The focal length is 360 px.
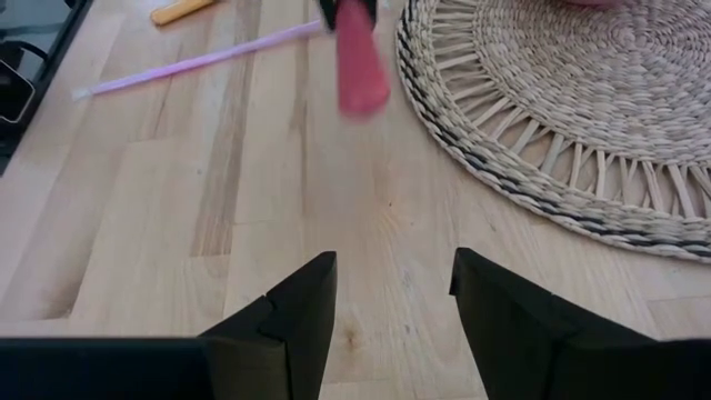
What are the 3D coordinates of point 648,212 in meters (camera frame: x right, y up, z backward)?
(0.174, -0.006, -0.213)

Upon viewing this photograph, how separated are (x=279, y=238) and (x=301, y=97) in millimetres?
123

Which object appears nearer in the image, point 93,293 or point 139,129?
point 93,293

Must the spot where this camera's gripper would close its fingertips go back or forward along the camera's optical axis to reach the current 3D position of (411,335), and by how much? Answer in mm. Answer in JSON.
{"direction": "forward", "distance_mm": 84}

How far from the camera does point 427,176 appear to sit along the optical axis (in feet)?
0.797

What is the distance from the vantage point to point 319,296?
0.259ft

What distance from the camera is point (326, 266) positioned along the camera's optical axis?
0.302 feet

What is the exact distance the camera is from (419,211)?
0.230 metres

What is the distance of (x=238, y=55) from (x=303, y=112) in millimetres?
98

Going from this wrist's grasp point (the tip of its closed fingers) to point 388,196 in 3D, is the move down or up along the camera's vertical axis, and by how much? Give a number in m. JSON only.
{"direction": "up", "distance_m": 0.023}

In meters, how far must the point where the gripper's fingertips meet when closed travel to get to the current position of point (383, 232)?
0.116

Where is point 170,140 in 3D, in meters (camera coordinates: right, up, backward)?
(-0.144, 0.047, -0.275)

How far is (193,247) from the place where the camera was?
9.01 inches

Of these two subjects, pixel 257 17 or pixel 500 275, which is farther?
pixel 257 17

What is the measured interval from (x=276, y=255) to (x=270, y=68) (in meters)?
0.172

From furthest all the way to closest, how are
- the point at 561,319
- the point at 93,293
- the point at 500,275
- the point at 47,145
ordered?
1. the point at 47,145
2. the point at 93,293
3. the point at 500,275
4. the point at 561,319

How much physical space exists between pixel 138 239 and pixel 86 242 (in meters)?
0.036

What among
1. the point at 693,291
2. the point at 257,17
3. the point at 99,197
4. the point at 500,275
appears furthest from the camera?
the point at 257,17

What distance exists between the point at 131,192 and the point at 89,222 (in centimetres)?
3.2

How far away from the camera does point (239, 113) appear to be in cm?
28.4

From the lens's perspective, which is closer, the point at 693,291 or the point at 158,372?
the point at 158,372

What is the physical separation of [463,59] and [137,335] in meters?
0.297

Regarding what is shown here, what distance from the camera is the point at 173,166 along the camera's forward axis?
263 mm

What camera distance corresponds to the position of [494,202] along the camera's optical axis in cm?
22.9

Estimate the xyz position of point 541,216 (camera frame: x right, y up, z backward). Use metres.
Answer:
(0.114, -0.009, -0.222)

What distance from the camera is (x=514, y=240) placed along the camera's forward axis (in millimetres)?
216

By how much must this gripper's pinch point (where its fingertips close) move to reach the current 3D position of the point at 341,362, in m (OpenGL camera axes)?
(-0.019, -0.066, -0.080)
